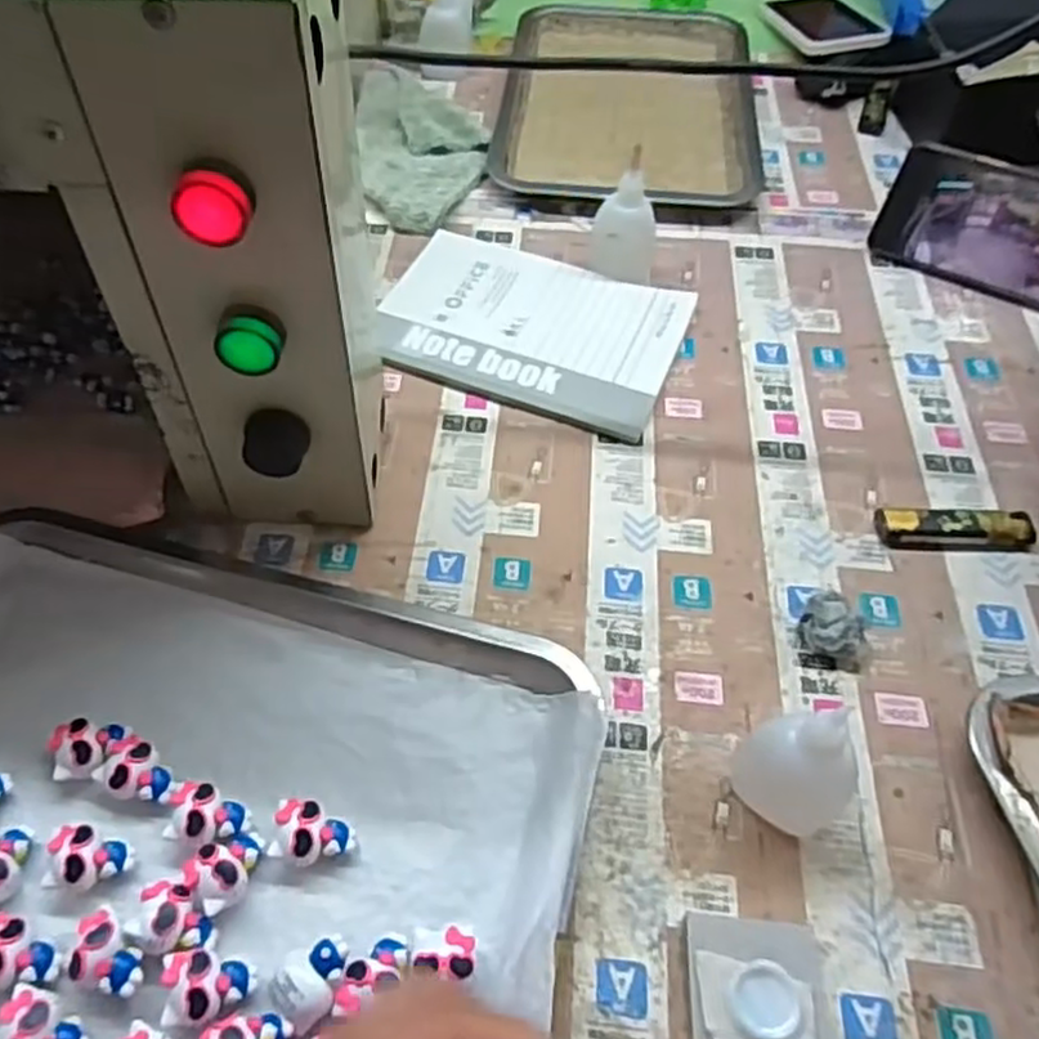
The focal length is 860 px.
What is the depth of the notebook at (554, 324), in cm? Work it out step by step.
Opposite edges: (393, 285), (670, 372)
Physical span ~ 19.6 cm
Span in the image = sqrt((670 - 393)**2 + (372 - 285)**2) = 290 px
Depth = focal length * physical span / span in the image = 860 * 19.6 / 290 = 58.1 cm
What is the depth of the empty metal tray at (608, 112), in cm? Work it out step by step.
Opposite edges: (488, 152), (760, 152)
Physical span ~ 24.3 cm
Span in the image = 760 - 488 = 272 px
Depth = focal length * physical span / span in the image = 860 * 24.3 / 272 = 76.8 cm
